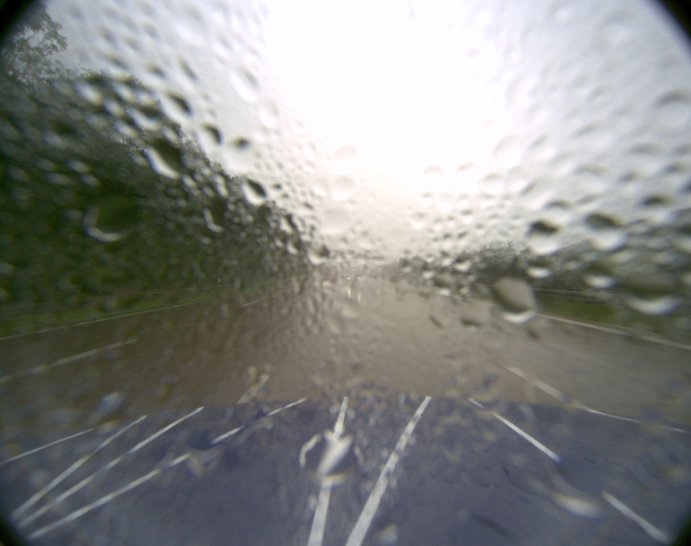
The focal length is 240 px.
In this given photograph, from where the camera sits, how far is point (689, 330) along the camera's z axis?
5659 mm

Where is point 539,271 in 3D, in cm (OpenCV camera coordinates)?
(3390, -71, 4276)

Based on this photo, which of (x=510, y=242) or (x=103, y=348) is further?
(x=510, y=242)

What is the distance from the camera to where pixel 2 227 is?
46.9 ft

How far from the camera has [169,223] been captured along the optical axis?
32.8 m

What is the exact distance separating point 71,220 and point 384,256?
5650 centimetres

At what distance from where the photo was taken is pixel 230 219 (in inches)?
1706

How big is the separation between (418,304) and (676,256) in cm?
3094

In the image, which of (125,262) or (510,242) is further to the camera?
(510,242)

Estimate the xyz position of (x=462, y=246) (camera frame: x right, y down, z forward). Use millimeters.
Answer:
(31075, -7891, 65286)

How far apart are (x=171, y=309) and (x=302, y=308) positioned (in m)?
7.11

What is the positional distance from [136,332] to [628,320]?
46.7 feet

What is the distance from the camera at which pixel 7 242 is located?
37.2 feet

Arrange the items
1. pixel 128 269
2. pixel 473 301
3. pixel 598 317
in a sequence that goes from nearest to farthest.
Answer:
pixel 598 317
pixel 473 301
pixel 128 269

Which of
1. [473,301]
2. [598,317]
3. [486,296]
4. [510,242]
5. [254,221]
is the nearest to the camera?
[598,317]

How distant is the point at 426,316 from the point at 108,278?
18.7 meters

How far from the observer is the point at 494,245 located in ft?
178

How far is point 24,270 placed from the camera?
11.4m

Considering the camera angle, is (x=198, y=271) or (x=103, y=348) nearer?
(x=103, y=348)

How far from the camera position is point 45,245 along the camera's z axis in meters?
13.6

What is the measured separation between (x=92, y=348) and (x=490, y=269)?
2462 inches

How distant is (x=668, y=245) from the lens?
24.7 m

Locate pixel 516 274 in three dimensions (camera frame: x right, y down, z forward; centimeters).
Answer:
(3434, -23, 4906)
